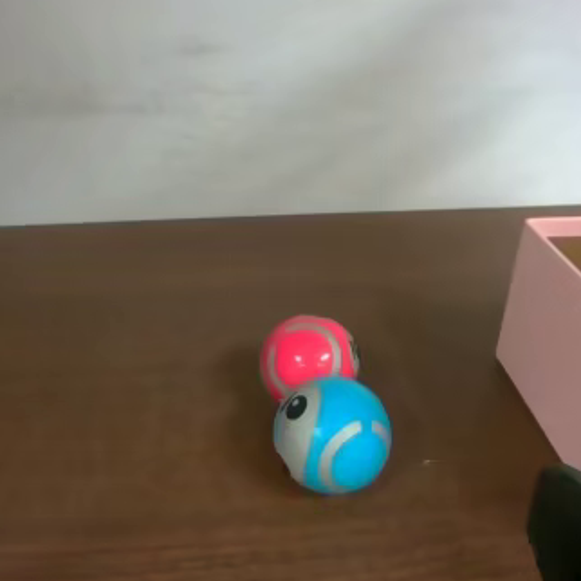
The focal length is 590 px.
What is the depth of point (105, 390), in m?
0.383
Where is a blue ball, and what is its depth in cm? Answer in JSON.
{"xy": [331, 426], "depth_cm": 27.5}
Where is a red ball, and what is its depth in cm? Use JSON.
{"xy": [311, 352], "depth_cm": 32.8}
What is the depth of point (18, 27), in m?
0.533
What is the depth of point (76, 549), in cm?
27.9
